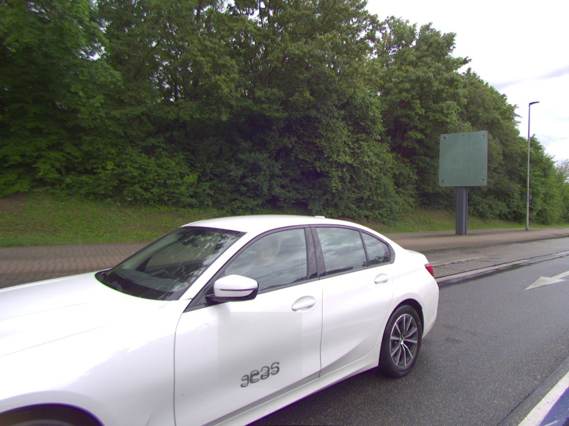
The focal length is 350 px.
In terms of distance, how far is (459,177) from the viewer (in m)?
21.1

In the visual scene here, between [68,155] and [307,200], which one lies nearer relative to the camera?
[68,155]

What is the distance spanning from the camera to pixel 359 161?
19.1 m

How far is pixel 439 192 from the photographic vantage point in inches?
1195

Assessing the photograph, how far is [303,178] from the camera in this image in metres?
20.2

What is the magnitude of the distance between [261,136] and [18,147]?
963 centimetres

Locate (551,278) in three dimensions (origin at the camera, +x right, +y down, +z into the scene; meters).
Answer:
(6.12, 1.44, 7.86)

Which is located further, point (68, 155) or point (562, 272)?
point (68, 155)

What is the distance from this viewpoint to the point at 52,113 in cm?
1487

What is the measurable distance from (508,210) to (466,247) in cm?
2625

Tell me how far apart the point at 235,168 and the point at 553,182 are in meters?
42.4

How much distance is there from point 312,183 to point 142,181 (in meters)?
9.06

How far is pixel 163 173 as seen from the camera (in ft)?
51.3

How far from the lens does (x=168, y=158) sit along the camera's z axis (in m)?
16.0

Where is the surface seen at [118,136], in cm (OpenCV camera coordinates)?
(-711, -315, 1546)

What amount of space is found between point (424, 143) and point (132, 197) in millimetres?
19991

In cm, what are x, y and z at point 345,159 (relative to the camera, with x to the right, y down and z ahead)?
(314, -262, 1792)

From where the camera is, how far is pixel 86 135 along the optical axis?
50.9 feet

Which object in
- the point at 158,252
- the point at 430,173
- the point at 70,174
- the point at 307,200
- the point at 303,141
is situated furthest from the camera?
the point at 430,173

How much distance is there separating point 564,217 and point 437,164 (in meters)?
27.9

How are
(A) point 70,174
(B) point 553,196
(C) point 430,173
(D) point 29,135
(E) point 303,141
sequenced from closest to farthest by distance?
(D) point 29,135 → (A) point 70,174 → (E) point 303,141 → (C) point 430,173 → (B) point 553,196

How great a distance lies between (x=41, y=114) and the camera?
50.2 ft

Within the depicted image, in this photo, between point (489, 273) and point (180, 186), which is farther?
point (180, 186)
